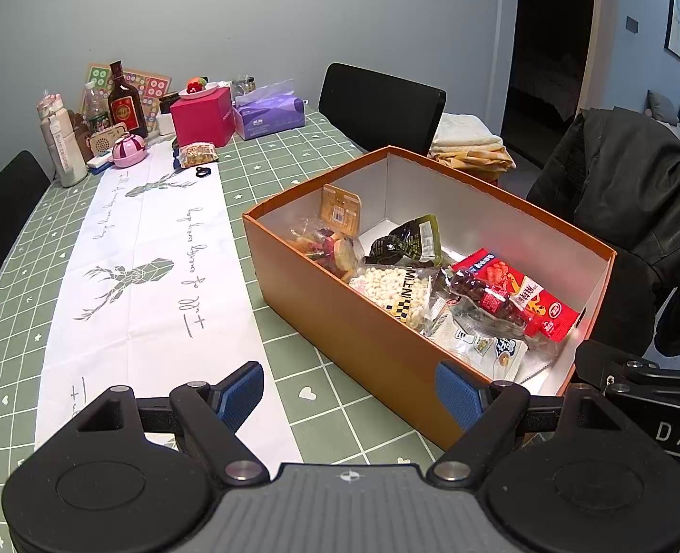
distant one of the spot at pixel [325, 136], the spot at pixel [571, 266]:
The spot at pixel [325, 136]
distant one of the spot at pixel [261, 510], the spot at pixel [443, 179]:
The spot at pixel [443, 179]
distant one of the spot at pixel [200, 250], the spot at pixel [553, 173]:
The spot at pixel [553, 173]
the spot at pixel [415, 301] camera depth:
31.5 cm
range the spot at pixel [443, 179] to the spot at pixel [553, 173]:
55.3 cm
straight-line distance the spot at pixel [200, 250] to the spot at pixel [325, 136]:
41.8 cm
